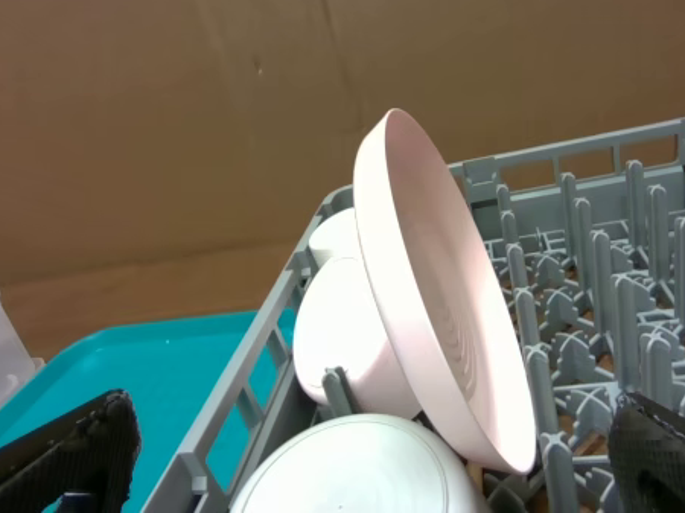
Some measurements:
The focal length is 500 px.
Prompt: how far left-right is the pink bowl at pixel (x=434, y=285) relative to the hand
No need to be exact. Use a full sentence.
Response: The lateral offset of the pink bowl at pixel (x=434, y=285) from the gripper fingertips is 3 cm to the right.

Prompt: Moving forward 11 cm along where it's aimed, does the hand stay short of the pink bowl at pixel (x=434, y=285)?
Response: yes

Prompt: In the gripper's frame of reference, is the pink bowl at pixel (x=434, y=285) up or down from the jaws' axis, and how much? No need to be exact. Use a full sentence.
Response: The up/down move of the end effector in its own frame that lines it up with the pink bowl at pixel (x=434, y=285) is 7 cm down.

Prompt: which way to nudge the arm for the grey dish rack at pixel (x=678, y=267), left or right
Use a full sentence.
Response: Horizontally, the grey dish rack at pixel (x=678, y=267) is offset from the gripper to the right.

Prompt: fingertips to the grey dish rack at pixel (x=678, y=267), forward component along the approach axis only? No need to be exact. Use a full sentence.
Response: Moving straight along its axis, the tool tip reaches the level of the grey dish rack at pixel (x=678, y=267) after 21 cm.

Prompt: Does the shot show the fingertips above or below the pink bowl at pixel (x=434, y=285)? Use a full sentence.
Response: The fingertips appear below the pink bowl at pixel (x=434, y=285) in the shot.

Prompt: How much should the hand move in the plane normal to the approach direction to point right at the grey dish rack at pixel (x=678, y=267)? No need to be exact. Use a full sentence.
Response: The sideways and vertical offset from the gripper's axis to the grey dish rack at pixel (x=678, y=267) is 20 cm to the right and 8 cm down.

